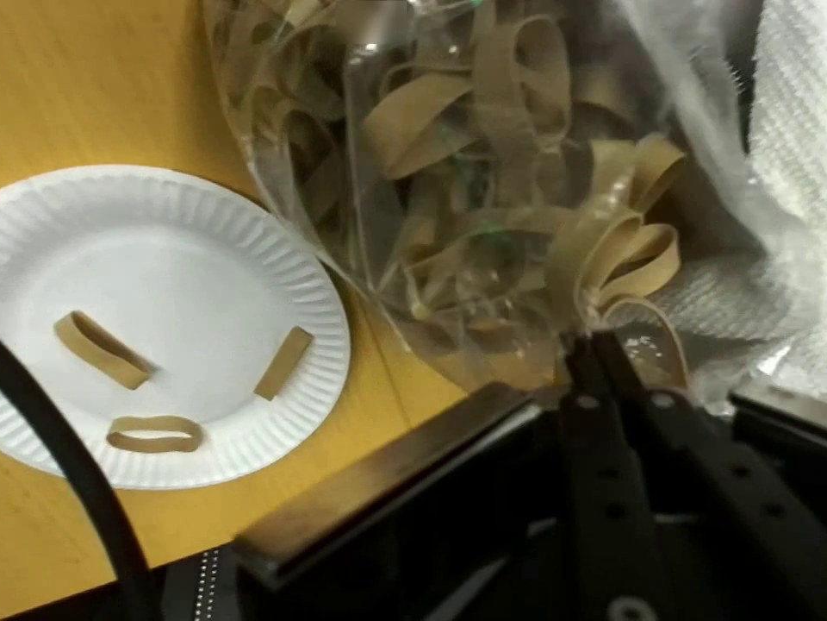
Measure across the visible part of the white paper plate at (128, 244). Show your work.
Physical span ≈ 21.6 cm
Opposite edges: (44, 174), (285, 453)
Span in the image = √((285 − 44)² + (453 − 174)²) = 369 px
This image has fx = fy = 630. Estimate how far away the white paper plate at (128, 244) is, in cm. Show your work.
Distance = focal length × physical span / span in the image = 630 × 21.6 / 369 = 36.9 cm
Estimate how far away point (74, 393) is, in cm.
38.1
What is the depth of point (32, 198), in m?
0.31
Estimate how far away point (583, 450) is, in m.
0.10
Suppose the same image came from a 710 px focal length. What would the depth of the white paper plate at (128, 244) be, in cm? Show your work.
Distance = focal length × physical span / span in the image = 710 × 21.6 / 369 = 41.6 cm
